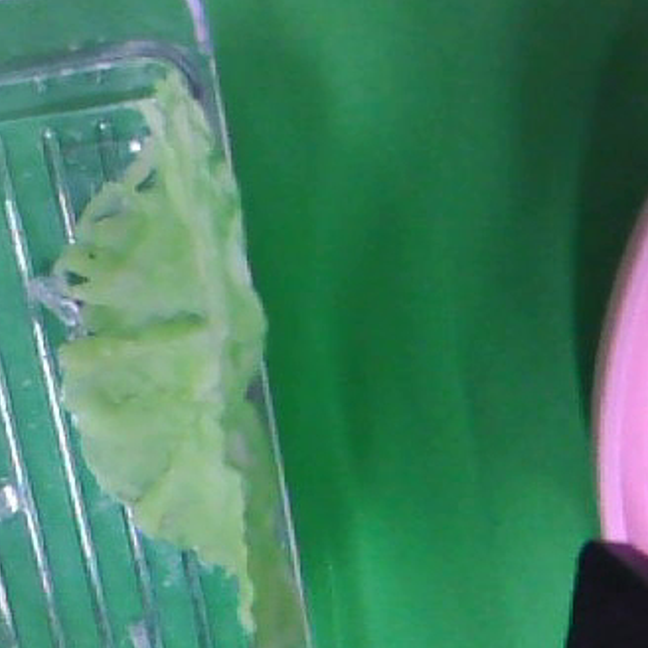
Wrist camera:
you're the gripper. is the green cloth at 461,105 less than 30 centimeters from your fingertips?
1) Yes 2) No
Answer: 1)
